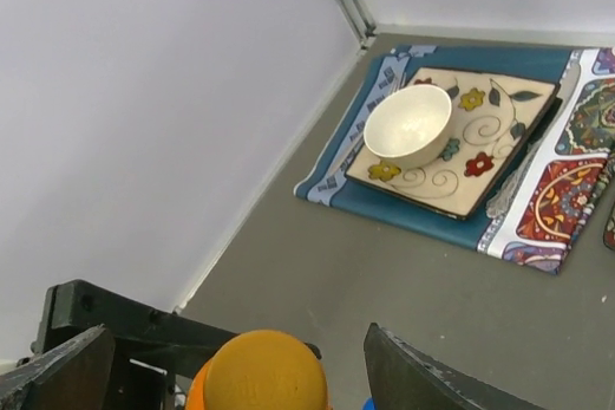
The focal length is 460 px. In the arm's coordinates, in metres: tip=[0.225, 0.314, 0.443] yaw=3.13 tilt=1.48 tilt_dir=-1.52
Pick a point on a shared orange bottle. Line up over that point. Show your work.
Shared orange bottle: pixel (256, 409)
Where the gripper would land: (242, 337)
Error right in the image ≈ 0.002 m
Error up in the image ≈ -0.023 m
Image right, in the arm's axes = (cos(yaw), sin(yaw)) = (cos(3.13), sin(3.13)) = (-1.000, 0.012)
Image up, in the arm's axes = (-sin(yaw), cos(yaw)) = (-0.012, -1.000)
Move = error right * image right + error up * image up = 0.002 * (-1.000, 0.012) + (-0.023) * (-0.012, -1.000) = (-0.002, 0.023) m
New position = tip + move = (0.225, 0.314) + (-0.002, 0.023) = (0.223, 0.337) m
Length of the move = sqrt((-0.002)^2 + 0.023^2) = 0.023 m
Lined up already (within 0.02 m)? 0.023 >= 0.02, so no
